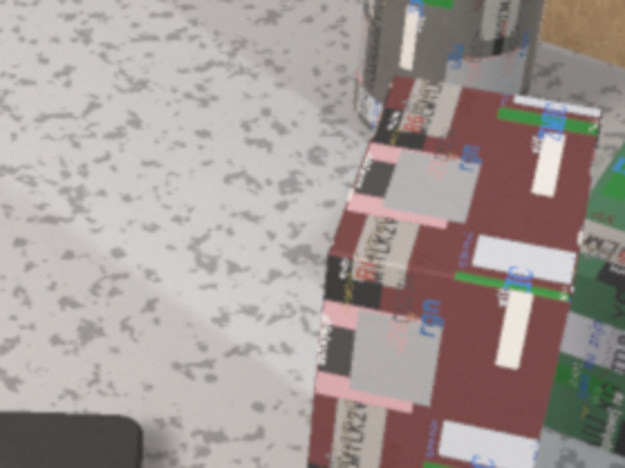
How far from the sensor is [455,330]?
0.383 metres

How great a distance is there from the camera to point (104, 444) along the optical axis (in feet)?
1.774

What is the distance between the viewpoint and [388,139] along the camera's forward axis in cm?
41.7

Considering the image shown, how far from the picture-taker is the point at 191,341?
1.984 ft
